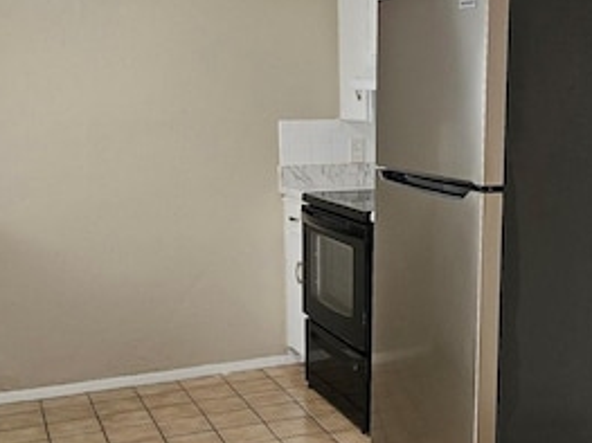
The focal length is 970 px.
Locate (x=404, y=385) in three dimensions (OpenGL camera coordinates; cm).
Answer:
(34, -51, -302)

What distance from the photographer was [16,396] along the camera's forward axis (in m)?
4.47

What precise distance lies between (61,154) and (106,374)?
104cm

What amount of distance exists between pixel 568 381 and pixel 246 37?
2589mm

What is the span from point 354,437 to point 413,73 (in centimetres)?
165

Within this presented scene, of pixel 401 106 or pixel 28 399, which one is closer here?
pixel 401 106

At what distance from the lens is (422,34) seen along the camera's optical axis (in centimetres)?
277

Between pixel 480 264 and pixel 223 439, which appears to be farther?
pixel 223 439

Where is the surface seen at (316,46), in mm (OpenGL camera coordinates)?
(106, 864, -4781)

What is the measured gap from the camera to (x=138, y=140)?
4.55 meters

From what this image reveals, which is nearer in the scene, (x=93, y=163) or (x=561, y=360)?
(x=561, y=360)

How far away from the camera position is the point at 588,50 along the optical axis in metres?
2.54

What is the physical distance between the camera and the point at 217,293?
4741 millimetres

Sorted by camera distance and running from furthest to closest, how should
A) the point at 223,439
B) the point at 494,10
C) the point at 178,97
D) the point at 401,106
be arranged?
the point at 178,97
the point at 223,439
the point at 401,106
the point at 494,10

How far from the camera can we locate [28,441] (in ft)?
13.0

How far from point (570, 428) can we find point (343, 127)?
8.03ft

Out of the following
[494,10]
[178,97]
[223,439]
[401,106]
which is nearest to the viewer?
[494,10]

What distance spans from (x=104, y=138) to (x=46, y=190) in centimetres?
34

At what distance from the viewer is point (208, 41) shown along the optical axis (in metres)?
4.60

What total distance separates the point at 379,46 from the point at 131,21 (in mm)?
1737

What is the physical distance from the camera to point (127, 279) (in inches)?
181

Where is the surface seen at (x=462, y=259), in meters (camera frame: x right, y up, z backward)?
(0.46, -0.10, -2.62)

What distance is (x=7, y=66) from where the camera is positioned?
4319mm
